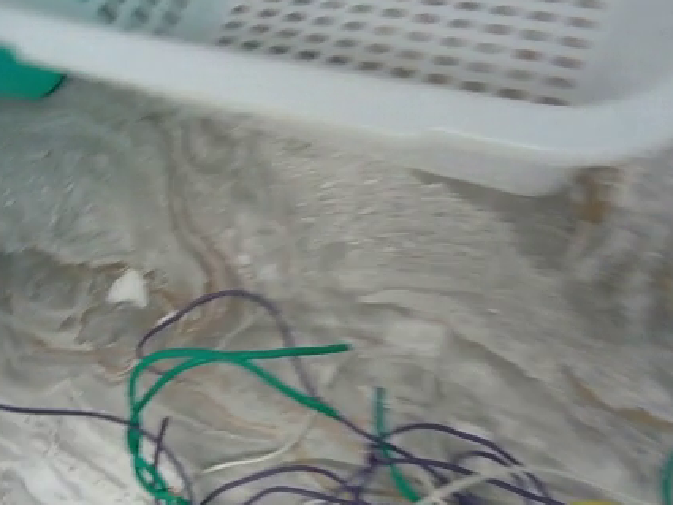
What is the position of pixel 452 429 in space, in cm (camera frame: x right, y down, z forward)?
(4.2, 6.4, 22.0)

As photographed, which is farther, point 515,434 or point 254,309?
point 254,309

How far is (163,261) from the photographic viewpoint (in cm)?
28.0

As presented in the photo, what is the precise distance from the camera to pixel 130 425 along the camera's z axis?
25.3cm

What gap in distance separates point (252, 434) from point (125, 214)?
127 mm

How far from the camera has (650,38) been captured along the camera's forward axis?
0.251 m

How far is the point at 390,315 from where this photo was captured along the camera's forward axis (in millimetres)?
243

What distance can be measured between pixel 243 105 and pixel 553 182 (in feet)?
0.422

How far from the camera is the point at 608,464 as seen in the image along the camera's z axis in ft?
0.669

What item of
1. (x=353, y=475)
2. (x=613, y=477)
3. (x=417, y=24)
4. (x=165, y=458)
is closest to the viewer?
(x=613, y=477)

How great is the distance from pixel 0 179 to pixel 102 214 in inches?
2.90

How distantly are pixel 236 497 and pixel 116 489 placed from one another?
2.13 inches

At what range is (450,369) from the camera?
229 mm

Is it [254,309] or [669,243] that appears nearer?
[669,243]

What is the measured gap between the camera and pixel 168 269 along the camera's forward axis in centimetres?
27.7

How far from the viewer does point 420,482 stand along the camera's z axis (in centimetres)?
21.6

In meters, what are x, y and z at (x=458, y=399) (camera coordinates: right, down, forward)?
(0.044, 0.054, 0.224)

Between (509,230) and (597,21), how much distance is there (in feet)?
0.309

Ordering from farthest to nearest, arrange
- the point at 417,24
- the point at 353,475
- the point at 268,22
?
1. the point at 268,22
2. the point at 417,24
3. the point at 353,475

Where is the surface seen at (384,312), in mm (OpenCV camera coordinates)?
(19, 24, 244)

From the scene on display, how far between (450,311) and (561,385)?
0.156ft

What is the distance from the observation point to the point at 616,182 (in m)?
0.240

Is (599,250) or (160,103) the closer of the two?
(599,250)
